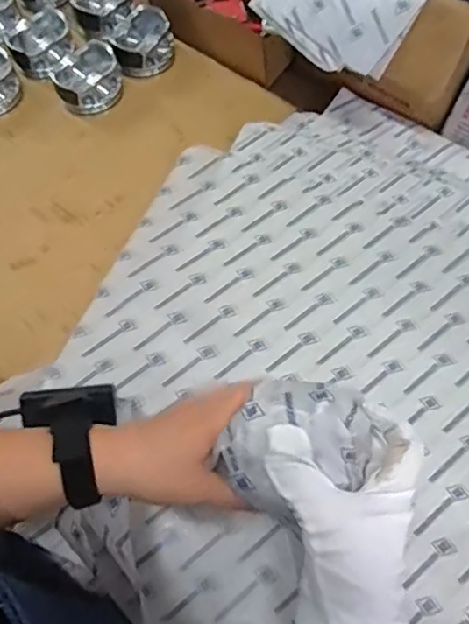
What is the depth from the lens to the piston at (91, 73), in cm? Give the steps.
Edge pixels: (57, 95), (115, 56)
Physical size across the line of sight ≈ 8.6 cm
Apparent size = √((115 - 57)² + (95 - 56)²) = 70 px
Focal length ≈ 560 px
Depth = focal length × physical size / apparent size = 560 × 8.6 / 70 = 68.8 cm
